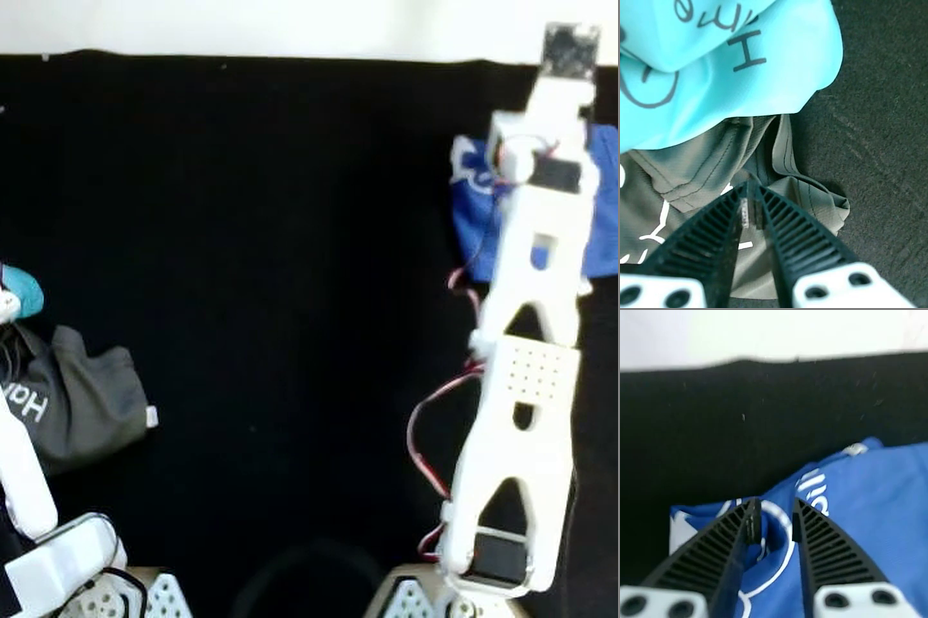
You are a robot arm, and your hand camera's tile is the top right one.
Question: how far is it the surface at (701, 249) to the teal shirt at (742, 83)
(in cm)
Answer: Approximately 7.1 cm

Question: Which sits closer to the camera, the teal shirt at (742, 83) or the surface at (789, 292), in this frame?
Answer: The surface at (789, 292)

Question: Figure out whether the surface at (701, 249) or the surface at (751, 85) is nearer the camera.
Answer: The surface at (701, 249)

Question: Would you say the surface at (868, 255) or the surface at (836, 97) is farther from the camera?
Answer: The surface at (868, 255)

Question: Tell me if the surface at (854, 266) is nearer to the camera than 10 cm. Reply YES or NO.
Answer: YES

Question: Range to the surface at (730, 86)? (in cm)
Answer: Approximately 12.7 cm

